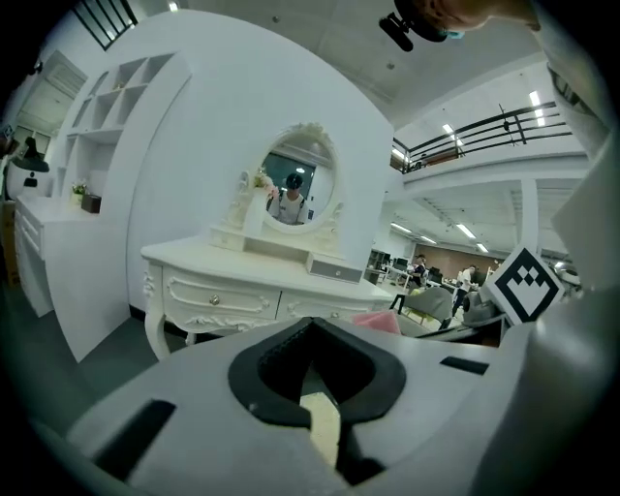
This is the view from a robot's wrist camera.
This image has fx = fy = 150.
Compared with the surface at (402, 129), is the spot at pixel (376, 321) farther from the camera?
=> No
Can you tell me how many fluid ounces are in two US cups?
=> Two US cups hold 16 US fluid ounces.
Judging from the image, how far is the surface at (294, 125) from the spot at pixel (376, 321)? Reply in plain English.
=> Between the surface at (294, 125) and the spot at pixel (376, 321), the distance is 3.2ft.
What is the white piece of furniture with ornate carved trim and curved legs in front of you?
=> A dressing table
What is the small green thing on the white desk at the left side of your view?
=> A potted plant
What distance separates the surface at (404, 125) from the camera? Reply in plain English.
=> The depth of the surface at (404, 125) is 9.5ft.
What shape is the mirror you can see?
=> The mirror is oval.
